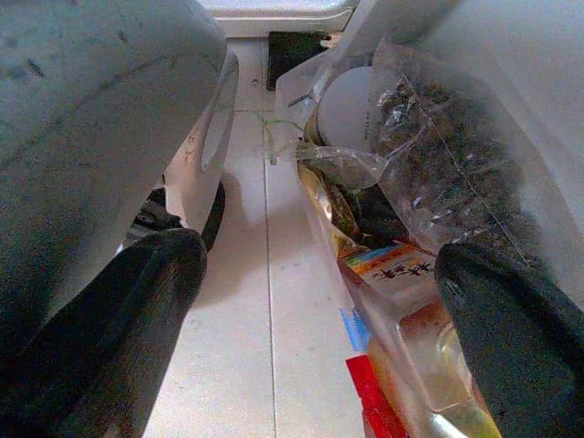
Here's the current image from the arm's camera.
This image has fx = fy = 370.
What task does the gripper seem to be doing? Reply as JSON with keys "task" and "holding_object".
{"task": "unclear, possibly reaching into a narrow space beside packaged goods", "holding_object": false}

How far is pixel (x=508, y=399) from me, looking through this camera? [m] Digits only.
0.074

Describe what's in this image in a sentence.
Two dark gripper fingers over a pale tiled surface, with a clear bag of dark brown contents, a clear container and other packaging on the right, and a large grey-white rounded object on the left.

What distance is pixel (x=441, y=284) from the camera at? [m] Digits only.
0.101

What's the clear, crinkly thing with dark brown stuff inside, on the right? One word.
Bag

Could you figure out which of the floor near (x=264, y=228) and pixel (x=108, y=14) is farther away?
floor near (x=264, y=228)

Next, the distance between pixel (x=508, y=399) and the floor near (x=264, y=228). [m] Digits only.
0.524

